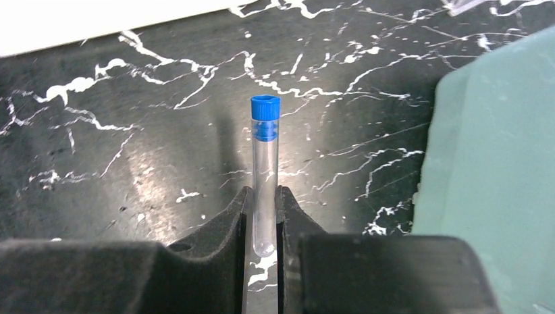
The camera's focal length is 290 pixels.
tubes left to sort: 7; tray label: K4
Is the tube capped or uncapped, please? Capped
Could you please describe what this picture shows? A dark gripper is positioned at a clear tube with a blue cap, above a black marble-patterned surface with white veins and a pale green object at the right.
Who's closer to the camera, the spot at x=361, y=198 or the thin blue-capped tube located at x=265, y=162? the thin blue-capped tube located at x=265, y=162
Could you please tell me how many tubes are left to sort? There are 7 tubes left to sort.
Distance of the spot at x=230, y=241 from the lens? No need to be exact. 8 centimeters
camera to the spot at x=255, y=270 distance pls
No need to be exact. 23 centimeters
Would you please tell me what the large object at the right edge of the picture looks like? It is a smooth, pale green object that looks like a bin or container.
